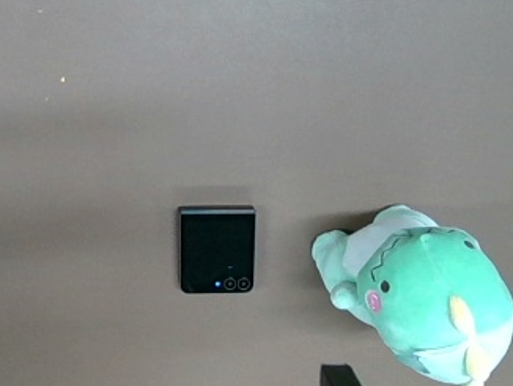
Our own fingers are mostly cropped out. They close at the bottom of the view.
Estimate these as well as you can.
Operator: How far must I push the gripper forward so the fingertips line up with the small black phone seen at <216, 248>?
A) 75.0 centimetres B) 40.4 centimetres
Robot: B)
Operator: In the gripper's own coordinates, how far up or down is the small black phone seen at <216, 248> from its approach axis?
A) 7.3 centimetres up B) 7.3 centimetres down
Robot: B)
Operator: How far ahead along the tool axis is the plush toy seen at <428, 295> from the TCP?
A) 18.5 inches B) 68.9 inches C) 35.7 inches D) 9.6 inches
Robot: D)
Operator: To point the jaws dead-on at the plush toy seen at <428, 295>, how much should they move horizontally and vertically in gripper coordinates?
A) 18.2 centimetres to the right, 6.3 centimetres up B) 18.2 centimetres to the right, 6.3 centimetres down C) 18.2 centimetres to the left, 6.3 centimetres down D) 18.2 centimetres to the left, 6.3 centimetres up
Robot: B)
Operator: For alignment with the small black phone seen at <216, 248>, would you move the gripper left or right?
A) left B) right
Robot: B)
